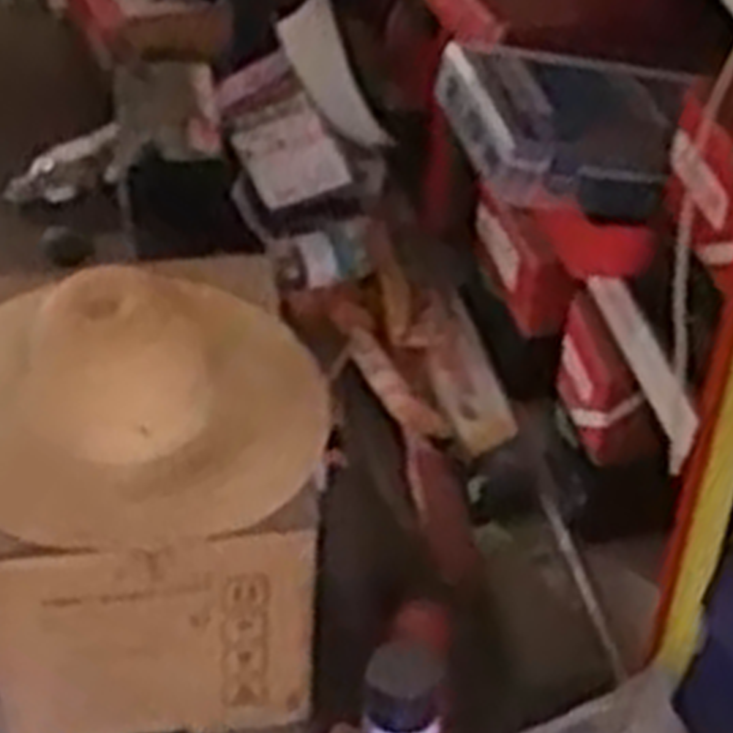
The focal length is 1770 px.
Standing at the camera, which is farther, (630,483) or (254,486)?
(630,483)

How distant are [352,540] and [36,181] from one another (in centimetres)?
77.0

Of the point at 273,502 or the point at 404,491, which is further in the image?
the point at 404,491

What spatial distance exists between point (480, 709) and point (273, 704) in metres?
0.211

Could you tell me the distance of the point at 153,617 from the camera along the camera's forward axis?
61.30 inches

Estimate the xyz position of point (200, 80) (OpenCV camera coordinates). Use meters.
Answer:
(-0.202, -0.348, 2.151)

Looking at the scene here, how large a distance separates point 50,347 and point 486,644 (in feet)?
1.744

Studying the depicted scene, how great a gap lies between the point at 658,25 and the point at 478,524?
0.544m

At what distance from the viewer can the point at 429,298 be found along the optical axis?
80.27 inches

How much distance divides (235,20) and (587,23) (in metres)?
0.681

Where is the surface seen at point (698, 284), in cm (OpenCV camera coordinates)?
(26.6, -6.5, 142.0)

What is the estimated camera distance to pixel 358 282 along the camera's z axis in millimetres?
2063

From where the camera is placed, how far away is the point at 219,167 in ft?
6.881

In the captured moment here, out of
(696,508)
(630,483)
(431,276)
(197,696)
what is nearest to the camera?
(696,508)

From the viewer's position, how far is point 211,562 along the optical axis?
1.541 m

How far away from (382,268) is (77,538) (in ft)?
2.130

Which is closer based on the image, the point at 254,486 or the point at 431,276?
the point at 254,486

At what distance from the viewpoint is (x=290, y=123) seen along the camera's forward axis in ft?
6.940

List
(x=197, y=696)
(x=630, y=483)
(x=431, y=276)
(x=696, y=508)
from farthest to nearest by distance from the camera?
(x=431, y=276)
(x=630, y=483)
(x=197, y=696)
(x=696, y=508)

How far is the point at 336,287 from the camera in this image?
6.723 ft

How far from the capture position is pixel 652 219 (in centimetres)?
152.9

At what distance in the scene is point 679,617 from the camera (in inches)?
58.07

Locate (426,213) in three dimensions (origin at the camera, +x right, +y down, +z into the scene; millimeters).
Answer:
(73, -186, 2157)
